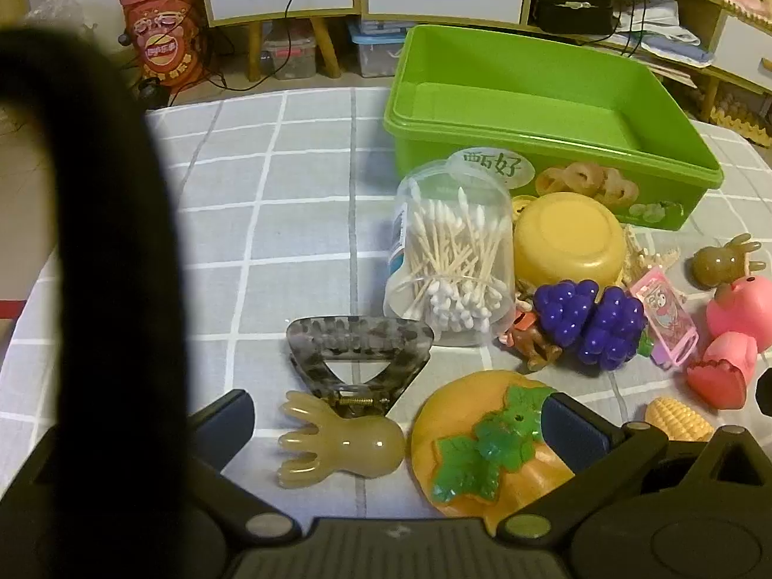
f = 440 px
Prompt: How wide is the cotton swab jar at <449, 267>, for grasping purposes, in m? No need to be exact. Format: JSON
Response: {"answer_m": 0.06}

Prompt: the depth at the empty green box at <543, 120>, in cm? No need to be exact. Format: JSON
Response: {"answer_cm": 39}

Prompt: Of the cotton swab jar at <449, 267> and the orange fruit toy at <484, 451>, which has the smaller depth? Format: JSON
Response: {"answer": "orange fruit toy"}

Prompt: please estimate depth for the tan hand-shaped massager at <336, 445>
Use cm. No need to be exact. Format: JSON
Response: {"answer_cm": 18}

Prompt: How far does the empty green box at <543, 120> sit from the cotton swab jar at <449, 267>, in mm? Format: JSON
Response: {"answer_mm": 250}

